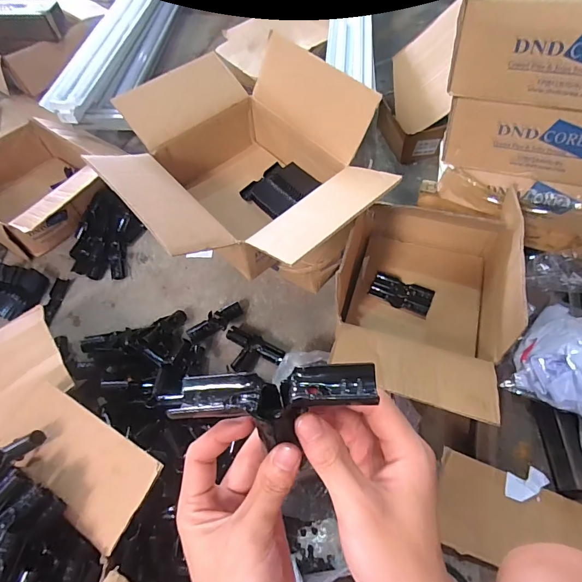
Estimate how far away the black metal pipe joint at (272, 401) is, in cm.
25.2
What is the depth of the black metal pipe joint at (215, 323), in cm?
86.4
